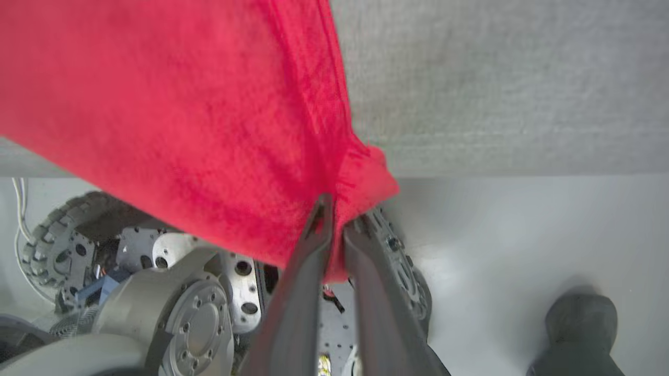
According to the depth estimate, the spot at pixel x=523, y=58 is 9.7 cm from the camera.
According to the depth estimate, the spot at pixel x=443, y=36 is 9.8 cm from the camera.
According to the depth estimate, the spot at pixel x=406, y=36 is 10.0 cm from the camera.
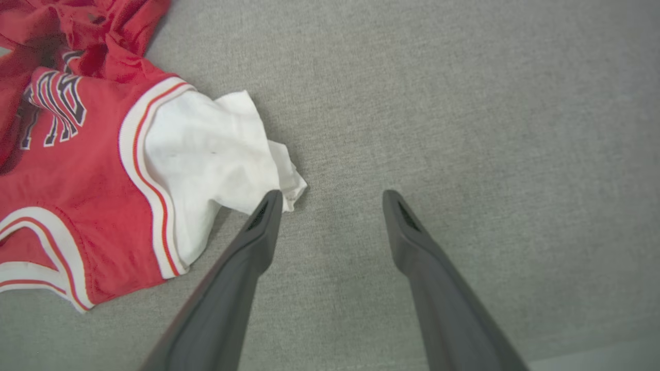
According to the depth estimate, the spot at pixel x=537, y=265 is 13.7 cm from the camera.
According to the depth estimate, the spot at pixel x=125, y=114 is 15.2 cm from the camera.
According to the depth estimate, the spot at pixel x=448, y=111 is 16.0 cm from the camera.
